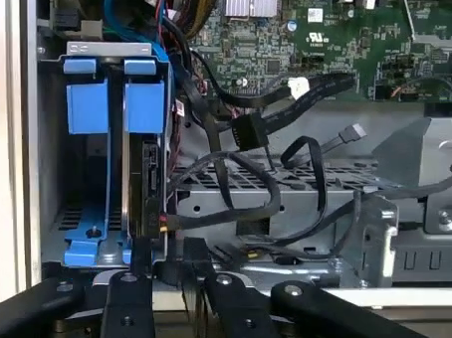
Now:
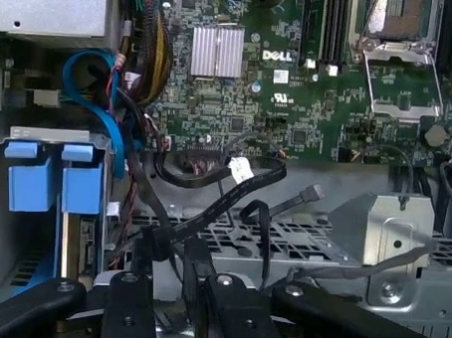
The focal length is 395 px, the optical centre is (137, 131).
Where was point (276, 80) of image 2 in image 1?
[310, 19]
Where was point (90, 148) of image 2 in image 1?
[152, 62]
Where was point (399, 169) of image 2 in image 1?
[434, 106]
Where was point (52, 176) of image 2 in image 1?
[110, 96]
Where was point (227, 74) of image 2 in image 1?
[262, 13]
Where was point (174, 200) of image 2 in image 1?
hidden
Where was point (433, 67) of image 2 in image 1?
out of view
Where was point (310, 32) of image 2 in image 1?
out of view
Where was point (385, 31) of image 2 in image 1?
out of view
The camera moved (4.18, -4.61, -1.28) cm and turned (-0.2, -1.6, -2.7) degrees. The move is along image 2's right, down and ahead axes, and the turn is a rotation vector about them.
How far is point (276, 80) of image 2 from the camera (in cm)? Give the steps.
Same point in image 1: (310, 19)
Lens distortion: small
Corrected for the turn = (310, 19) rotated by (0.2, 1.6, 2.7) degrees = (329, 25)
Disparity in y = 25 - 80 = -55 px
Pixels from centre = 25 - 131 = -106 px
Depth = (focal length · move down - pixels from centre · move ahead) / disparity = (395 · (-4.61) - (-106) · (-1.28)) / (-55) = (-1820.95 - 135.68) / (-55) = -1956.63 / (-55) = 35.6 cm
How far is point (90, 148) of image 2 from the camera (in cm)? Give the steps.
Same point in image 1: (152, 62)
Lens distortion: small
Corrected for the turn = (152, 62) rotated by (0.2, 1.6, 2.7) degrees = (166, 62)
Disparity in y = 62 - 148 = -86 px
Pixels from centre = 62 - 131 = -69 px
Depth = (focal length · move down - pixels from centre · move ahead) / disparity = (395 · (-4.61) - (-69) · (-1.28)) / (-86) = (-1820.95 - 88.32) / (-86) = -1909.27 / (-86) = 22.2 cm
